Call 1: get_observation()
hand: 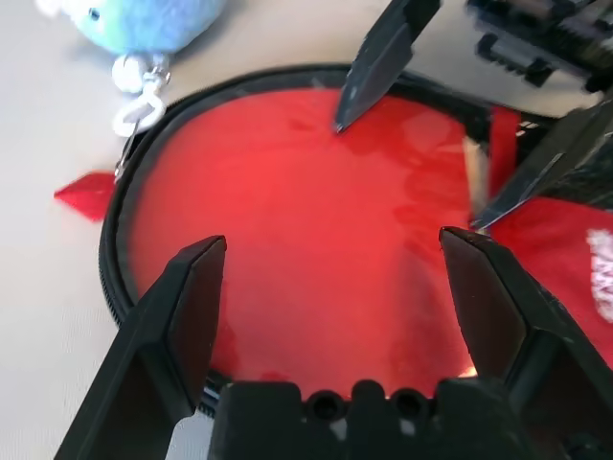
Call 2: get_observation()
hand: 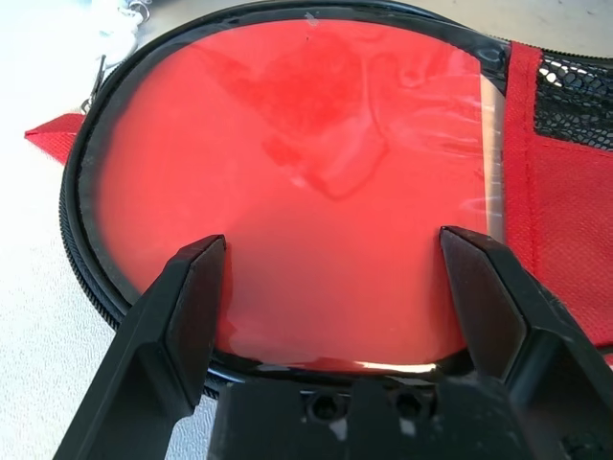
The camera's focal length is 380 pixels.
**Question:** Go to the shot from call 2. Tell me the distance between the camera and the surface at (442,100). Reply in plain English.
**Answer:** The photo places the surface at (442,100) at a depth of 15.8 cm.

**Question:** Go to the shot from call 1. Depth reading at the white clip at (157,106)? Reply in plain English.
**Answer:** The range from the camera to the white clip at (157,106) is 18.0 cm.

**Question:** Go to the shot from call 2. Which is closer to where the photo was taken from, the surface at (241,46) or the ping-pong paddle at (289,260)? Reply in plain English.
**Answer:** Depth-wise, of the surface at (241,46) and the ping-pong paddle at (289,260), the nearer is the ping-pong paddle at (289,260).

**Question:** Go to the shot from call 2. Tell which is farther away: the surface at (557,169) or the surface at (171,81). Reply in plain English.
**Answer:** Of the two, the surface at (557,169) and the surface at (171,81), the farther is the surface at (171,81).

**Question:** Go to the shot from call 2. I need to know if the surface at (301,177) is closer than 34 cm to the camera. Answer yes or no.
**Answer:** Yes

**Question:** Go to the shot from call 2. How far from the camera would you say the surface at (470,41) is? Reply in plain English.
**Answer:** The surface at (470,41) sits 16.8 cm from the camera.

